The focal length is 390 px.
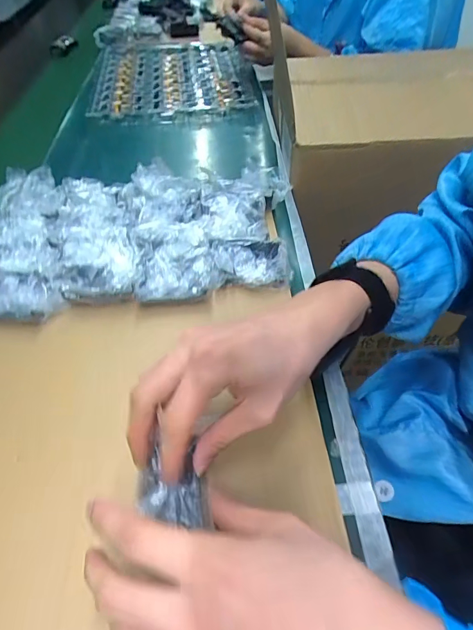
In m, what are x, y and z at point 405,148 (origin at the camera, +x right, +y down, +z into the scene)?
(0.207, -0.205, 0.476)

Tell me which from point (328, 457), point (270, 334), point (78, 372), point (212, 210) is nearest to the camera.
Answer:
point (270, 334)

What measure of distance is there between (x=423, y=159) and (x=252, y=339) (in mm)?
401

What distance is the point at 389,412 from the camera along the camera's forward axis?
40.4cm

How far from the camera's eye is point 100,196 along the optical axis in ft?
1.50

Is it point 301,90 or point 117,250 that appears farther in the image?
point 301,90

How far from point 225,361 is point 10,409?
242mm

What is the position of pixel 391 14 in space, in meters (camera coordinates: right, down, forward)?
(0.269, -0.524, 0.675)

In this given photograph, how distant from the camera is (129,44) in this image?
35.83 inches

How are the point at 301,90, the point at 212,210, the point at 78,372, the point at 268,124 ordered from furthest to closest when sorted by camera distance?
1. the point at 268,124
2. the point at 301,90
3. the point at 212,210
4. the point at 78,372

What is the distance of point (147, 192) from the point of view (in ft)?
1.51

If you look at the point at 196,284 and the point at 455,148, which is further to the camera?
the point at 455,148

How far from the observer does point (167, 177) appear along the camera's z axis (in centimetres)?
47.9

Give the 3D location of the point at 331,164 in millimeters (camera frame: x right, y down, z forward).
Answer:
(121, -191, 492)

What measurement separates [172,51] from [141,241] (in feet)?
2.35

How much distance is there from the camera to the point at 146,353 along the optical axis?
377 mm

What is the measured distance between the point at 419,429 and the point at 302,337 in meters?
0.21

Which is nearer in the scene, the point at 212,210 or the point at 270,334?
the point at 270,334

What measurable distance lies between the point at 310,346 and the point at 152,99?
26.33 inches

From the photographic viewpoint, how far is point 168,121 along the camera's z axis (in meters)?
0.67

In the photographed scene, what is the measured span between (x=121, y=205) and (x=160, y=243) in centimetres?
8.0

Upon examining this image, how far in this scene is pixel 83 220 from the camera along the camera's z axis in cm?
42.8

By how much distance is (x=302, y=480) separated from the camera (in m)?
0.29
